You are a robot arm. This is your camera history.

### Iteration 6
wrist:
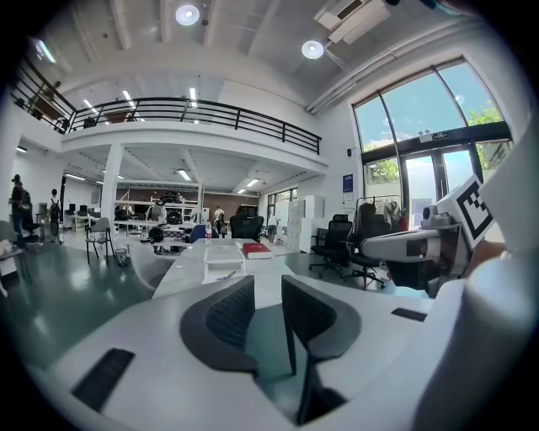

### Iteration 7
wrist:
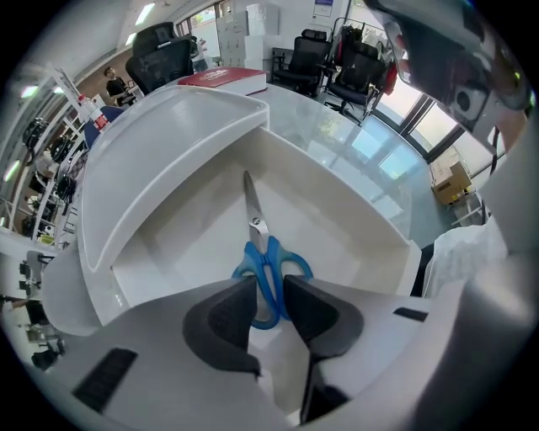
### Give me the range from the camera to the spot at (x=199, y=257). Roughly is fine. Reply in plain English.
Close to 11 cm.

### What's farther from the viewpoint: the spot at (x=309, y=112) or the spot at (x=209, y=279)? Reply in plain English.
the spot at (x=309, y=112)

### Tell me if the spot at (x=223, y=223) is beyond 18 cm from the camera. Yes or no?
no

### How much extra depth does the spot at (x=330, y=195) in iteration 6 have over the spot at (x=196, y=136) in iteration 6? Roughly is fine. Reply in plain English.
133 cm behind.

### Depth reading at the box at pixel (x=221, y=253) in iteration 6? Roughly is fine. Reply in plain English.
Somewhere near 66 cm.

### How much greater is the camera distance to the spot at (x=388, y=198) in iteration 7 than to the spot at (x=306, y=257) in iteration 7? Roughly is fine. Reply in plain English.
It's 5 cm farther away.

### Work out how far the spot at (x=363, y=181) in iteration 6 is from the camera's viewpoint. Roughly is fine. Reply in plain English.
Estimated at 276 cm.

